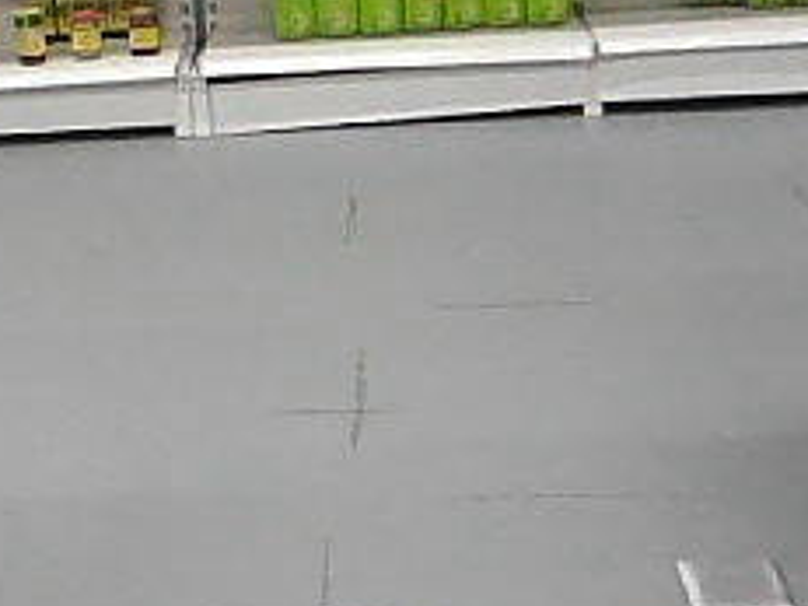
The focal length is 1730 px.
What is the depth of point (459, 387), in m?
2.558
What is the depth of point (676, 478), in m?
2.238
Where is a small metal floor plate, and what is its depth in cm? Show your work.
Pixel: (722, 586)
Edges: (683, 586), (785, 586)
Apparent size = 785 - 683 = 102 px
Actual size ≈ 11.3 cm
Distance from the camera = focal length × actual size / apparent size = 1730 × 11.3 / 102 = 191.7 cm
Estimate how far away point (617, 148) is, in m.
3.650
